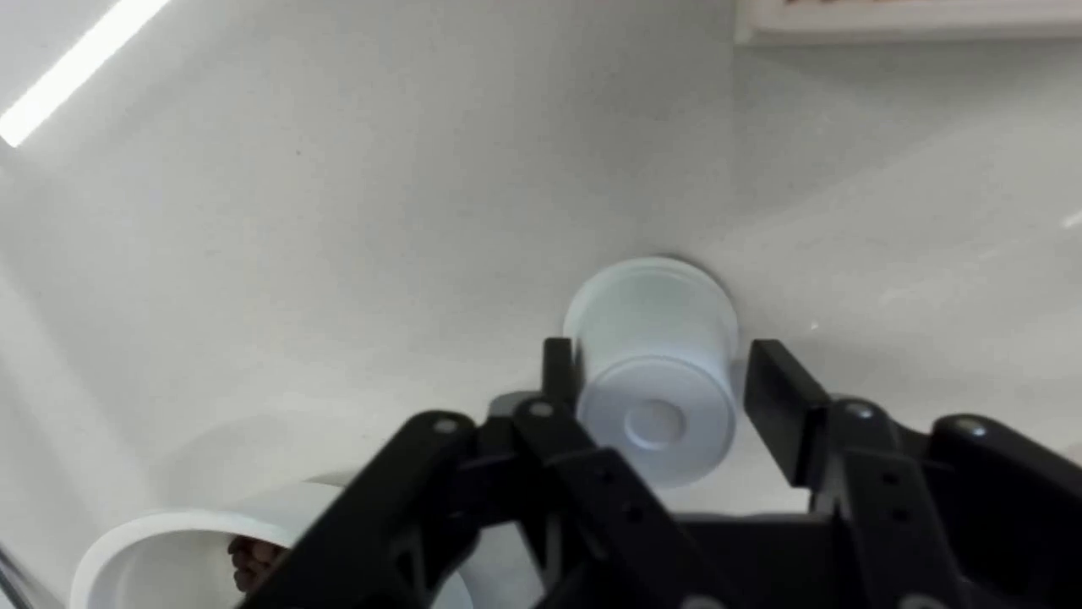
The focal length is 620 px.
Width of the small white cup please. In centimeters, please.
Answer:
3.7 cm.
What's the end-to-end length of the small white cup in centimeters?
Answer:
6.1 cm.
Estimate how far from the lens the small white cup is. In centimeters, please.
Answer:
14.0 cm.
